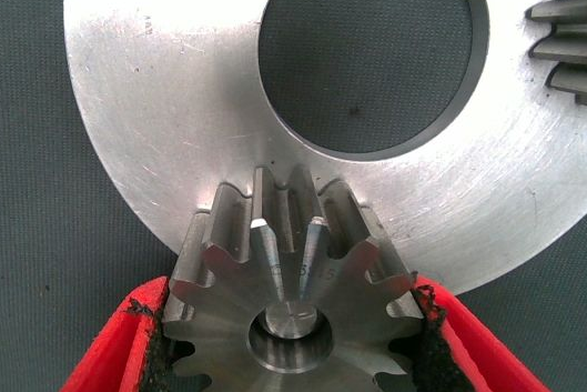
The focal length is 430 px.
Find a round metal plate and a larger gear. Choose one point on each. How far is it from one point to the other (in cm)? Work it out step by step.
Round metal plate: pixel (476, 196), depth ≈ 10.2 cm
Larger gear: pixel (291, 299), depth ≈ 7.7 cm
Gap in the image plane ≈ 5.1 cm
Depth gap = 10.2 − 7.7 = 2.5 cm
Straight-line distance = √(gap in the image plane² + depth gap²) = √(5.1² + 2.5²) = 5.7 cm
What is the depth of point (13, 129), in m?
0.107
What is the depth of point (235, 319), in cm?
7.9
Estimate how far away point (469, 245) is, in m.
0.107
